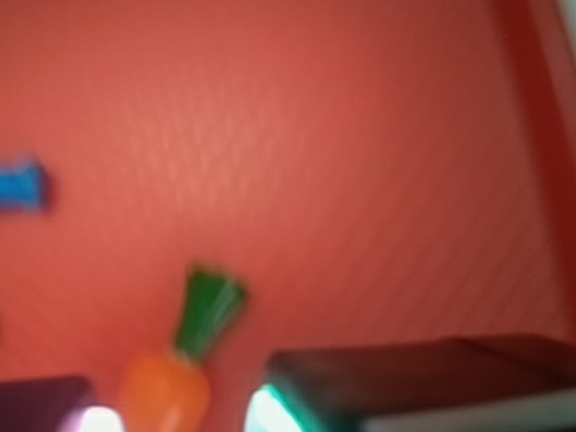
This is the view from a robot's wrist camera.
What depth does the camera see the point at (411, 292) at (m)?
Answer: 0.192 metres
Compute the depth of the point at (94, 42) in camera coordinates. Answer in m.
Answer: 0.187 metres
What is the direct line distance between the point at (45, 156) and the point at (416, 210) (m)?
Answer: 0.139 metres
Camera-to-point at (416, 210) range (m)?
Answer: 0.194 metres
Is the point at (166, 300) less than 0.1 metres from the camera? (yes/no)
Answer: no
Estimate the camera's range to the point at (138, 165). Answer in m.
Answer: 0.186 metres
